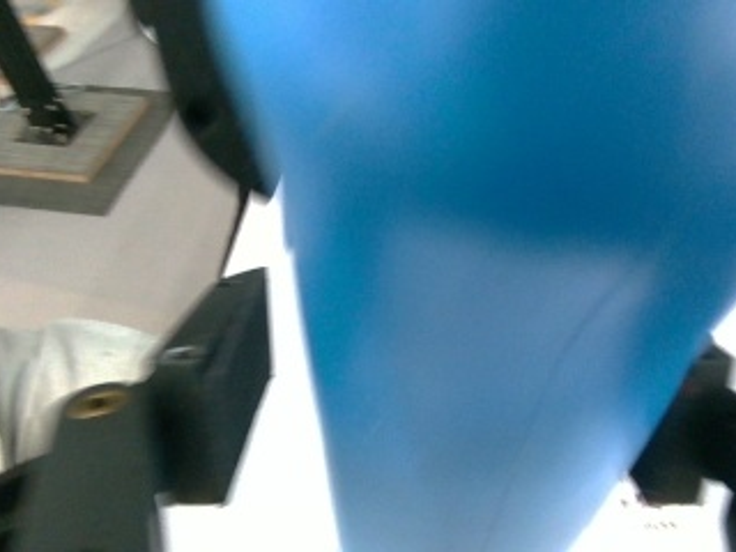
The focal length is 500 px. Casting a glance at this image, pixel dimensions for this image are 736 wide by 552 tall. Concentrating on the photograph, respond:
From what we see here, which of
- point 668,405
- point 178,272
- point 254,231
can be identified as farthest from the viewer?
point 178,272

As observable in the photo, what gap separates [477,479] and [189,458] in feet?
0.13

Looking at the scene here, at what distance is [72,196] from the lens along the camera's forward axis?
4.270ft

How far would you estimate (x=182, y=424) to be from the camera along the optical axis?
0.07 metres

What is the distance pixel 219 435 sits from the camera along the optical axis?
0.07 metres

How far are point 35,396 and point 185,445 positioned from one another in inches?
15.13

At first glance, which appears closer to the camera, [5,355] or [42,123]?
[5,355]

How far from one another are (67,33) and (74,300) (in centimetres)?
129.5

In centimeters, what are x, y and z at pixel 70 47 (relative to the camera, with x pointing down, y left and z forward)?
(-82.1, 106.7, 177.7)

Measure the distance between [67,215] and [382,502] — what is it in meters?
1.42

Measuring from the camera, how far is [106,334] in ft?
1.40

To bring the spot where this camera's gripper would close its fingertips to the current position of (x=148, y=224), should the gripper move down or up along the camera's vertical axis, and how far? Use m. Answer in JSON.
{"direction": "up", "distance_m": 0.138}

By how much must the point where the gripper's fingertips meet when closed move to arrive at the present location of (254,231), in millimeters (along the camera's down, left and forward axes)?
(-40, 88, 234)

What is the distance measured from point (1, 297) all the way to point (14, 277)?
58mm

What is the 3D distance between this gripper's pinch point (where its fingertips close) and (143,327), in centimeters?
107.5

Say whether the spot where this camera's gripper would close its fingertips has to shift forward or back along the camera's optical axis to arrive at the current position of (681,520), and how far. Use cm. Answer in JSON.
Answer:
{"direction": "forward", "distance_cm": 11.6}

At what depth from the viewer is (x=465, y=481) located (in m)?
0.07

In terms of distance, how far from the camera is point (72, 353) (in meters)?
0.40

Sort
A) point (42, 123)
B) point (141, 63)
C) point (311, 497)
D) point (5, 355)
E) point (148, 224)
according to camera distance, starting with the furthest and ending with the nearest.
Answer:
point (141, 63) → point (42, 123) → point (148, 224) → point (5, 355) → point (311, 497)

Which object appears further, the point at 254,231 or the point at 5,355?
the point at 5,355

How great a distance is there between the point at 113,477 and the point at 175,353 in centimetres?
2.4

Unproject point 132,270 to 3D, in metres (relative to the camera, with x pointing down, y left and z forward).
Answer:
(-0.014, 0.547, 1.157)

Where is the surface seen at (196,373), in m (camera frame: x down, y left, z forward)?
(0.014, 0.024, 0.071)

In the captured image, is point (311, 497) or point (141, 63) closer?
point (311, 497)

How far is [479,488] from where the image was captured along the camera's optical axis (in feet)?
0.24

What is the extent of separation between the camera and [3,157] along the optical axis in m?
1.35

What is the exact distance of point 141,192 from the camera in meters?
1.32
